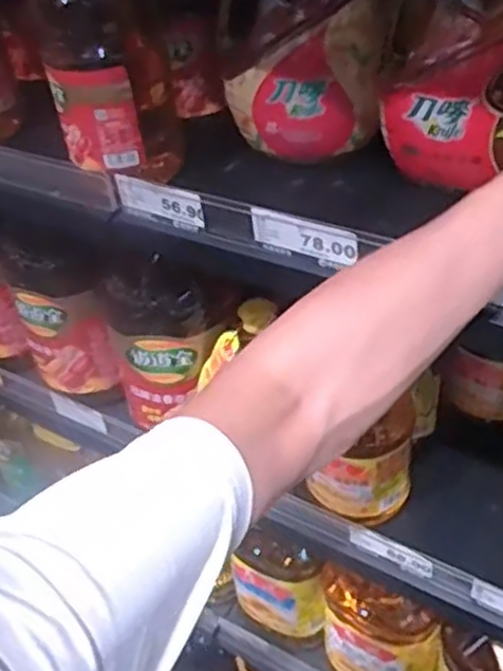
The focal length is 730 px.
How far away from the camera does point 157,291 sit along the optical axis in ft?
2.536

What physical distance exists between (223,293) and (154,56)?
250 millimetres

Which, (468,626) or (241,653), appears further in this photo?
(241,653)

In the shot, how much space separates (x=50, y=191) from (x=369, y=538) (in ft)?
1.568

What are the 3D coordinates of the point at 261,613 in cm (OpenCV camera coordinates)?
(1.4, 39.2, 106.7)

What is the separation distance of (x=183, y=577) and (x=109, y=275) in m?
0.505

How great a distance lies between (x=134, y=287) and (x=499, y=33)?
0.430 m

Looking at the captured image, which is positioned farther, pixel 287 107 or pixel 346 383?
pixel 287 107

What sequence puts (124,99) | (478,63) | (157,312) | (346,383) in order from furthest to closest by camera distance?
(157,312)
(124,99)
(478,63)
(346,383)

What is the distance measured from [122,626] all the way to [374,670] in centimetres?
77.8

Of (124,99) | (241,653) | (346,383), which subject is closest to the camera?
(346,383)

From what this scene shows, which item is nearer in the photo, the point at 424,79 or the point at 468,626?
the point at 424,79

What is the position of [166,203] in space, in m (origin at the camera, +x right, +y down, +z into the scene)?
(-0.072, -0.113, 0.611)

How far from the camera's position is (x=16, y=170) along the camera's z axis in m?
0.699

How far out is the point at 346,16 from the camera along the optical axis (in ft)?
1.904

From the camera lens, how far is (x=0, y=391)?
1.019m

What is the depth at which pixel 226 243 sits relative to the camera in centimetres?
60.6

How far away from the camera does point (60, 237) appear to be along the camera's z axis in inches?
30.98

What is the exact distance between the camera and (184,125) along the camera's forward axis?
685mm

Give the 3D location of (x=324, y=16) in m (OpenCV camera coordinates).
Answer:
(0.060, -0.262, 0.584)

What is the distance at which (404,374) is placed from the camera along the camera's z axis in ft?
1.340

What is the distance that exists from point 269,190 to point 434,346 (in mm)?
301

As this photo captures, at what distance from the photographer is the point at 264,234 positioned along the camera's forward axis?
566 mm
